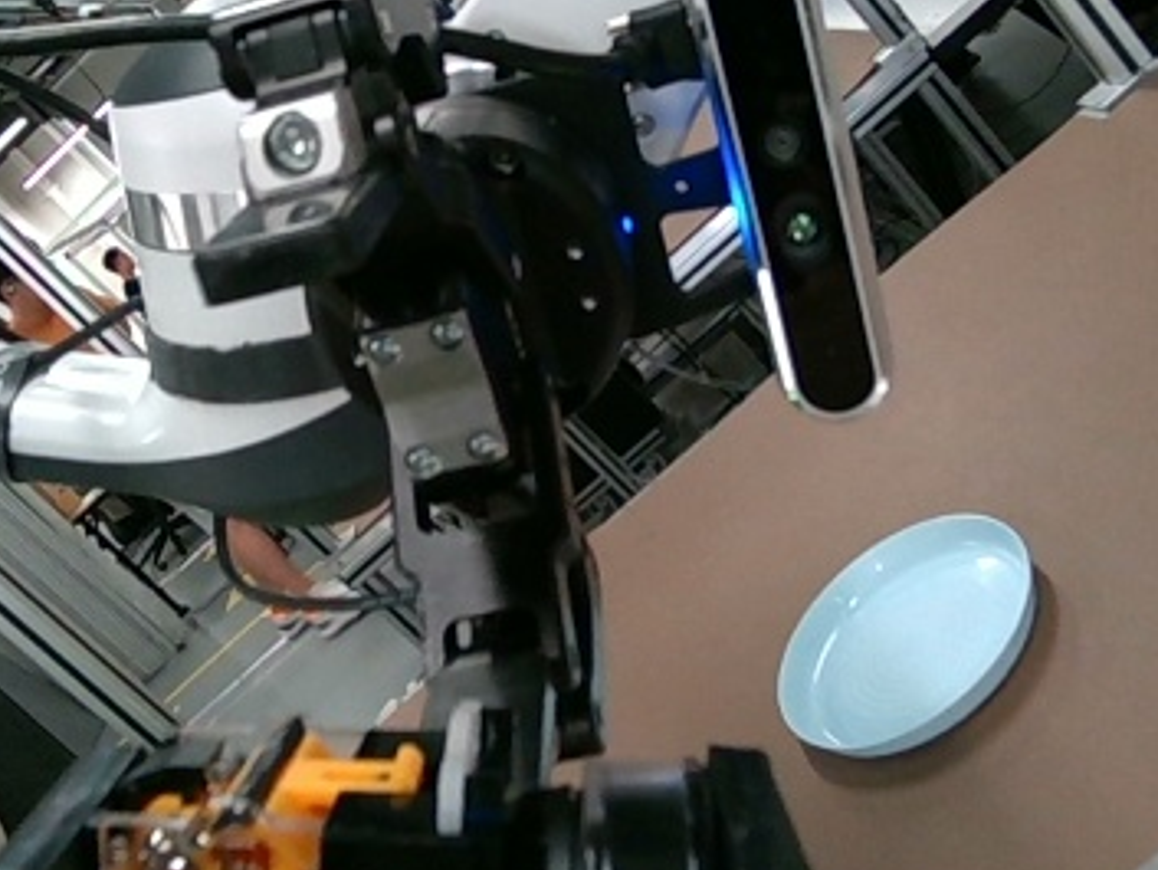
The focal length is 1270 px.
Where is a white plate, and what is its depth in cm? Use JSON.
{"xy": [913, 635], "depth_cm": 79.1}
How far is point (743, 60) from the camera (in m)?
0.255
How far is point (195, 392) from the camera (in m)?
0.371
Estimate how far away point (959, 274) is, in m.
1.149
